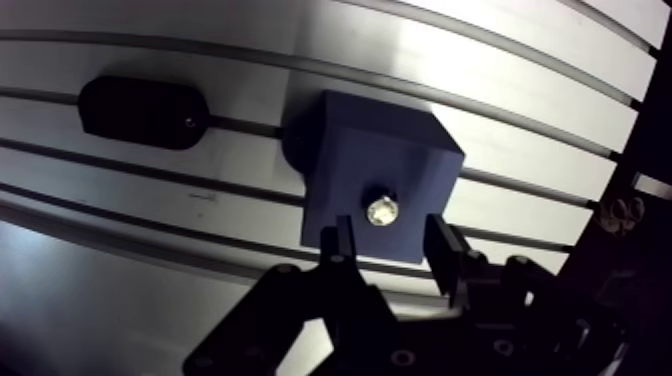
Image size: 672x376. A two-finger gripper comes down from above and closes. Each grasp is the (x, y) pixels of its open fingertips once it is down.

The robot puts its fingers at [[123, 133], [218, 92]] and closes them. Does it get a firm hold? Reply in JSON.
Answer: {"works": false, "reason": "finger_hits_object"}

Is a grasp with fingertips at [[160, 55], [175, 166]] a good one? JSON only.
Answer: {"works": true}

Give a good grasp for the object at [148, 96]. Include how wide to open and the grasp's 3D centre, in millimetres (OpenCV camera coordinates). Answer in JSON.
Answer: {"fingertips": [[132, 48], [139, 164]], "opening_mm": 88, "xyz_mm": [-132, -58, 245]}

